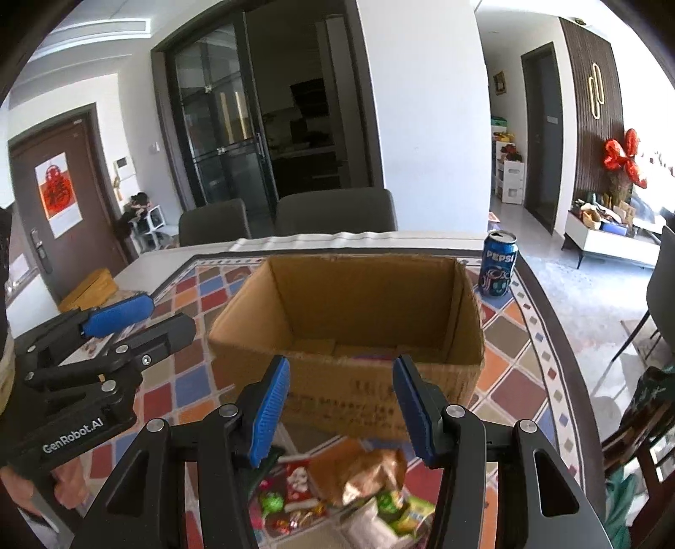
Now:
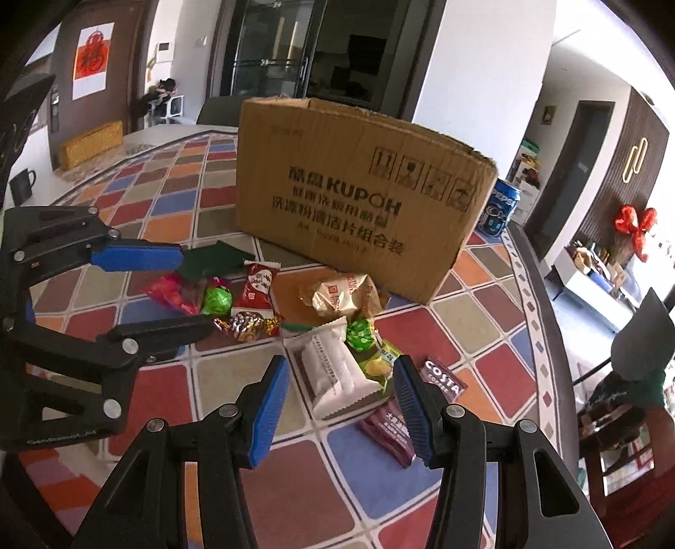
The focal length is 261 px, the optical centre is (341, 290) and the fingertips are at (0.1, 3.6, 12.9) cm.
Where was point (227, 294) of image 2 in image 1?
[277, 500]
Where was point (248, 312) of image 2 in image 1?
[298, 509]
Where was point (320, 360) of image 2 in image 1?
[361, 539]
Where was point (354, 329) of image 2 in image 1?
[382, 504]
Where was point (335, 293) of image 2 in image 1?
[359, 486]
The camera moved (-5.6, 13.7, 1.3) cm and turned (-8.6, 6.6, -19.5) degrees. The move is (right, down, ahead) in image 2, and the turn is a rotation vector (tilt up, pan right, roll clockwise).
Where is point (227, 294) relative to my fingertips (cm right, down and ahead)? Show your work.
Same point in image 1: (277, 500)
Lens distortion: too large to triangulate
Estimated depth ~ 19.1 cm
Right of the camera ~ -9.0 cm
Down from the camera ~ 0.3 cm
From the fingertips = (right, down, depth) - fingertips = (-9.0, 0.3, 19.1) - (0.1, 3.6, 12.9) = (-9.1, -3.3, 6.2) cm
Between the fingers? no
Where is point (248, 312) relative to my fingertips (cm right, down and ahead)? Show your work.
Same point in image 1: (298, 509)
Lens distortion: too large to triangulate
Estimated depth ~ 18.4 cm
Right of the camera ~ -6.8 cm
Down from the camera ~ 1.6 cm
From the fingertips = (right, down, depth) - fingertips = (-6.8, 1.6, 18.4) - (0.1, 3.6, 12.9) = (-6.9, -2.0, 5.5) cm
Between the fingers? no
